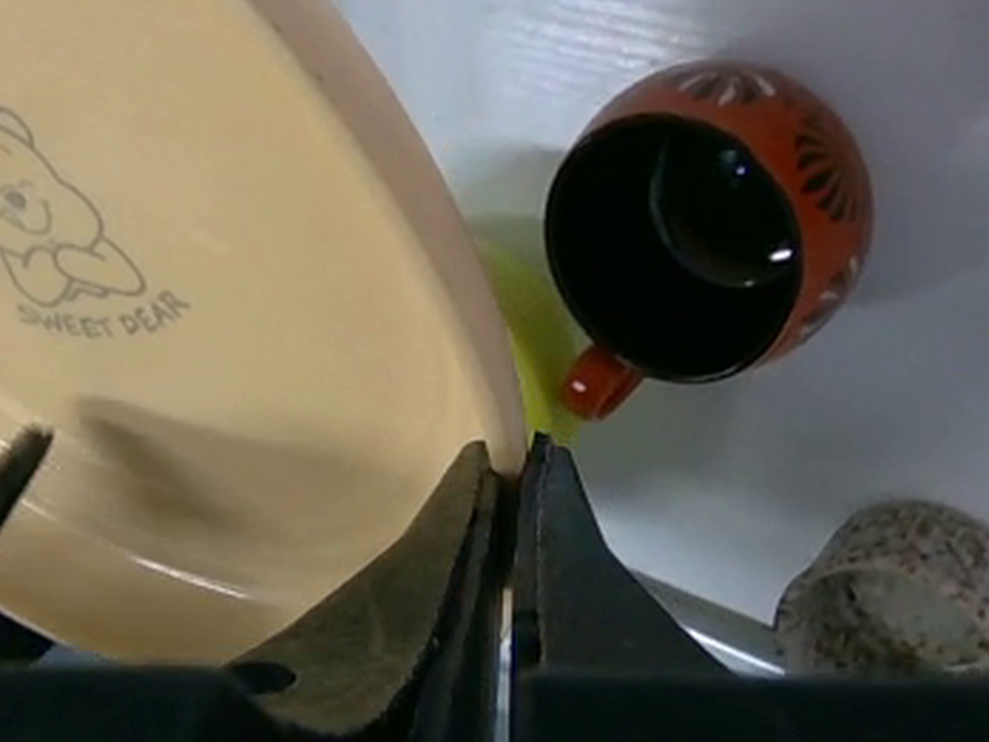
Input: Is the breadth of the red-orange mug at (709, 206) smaller than 4 cm?
Output: no
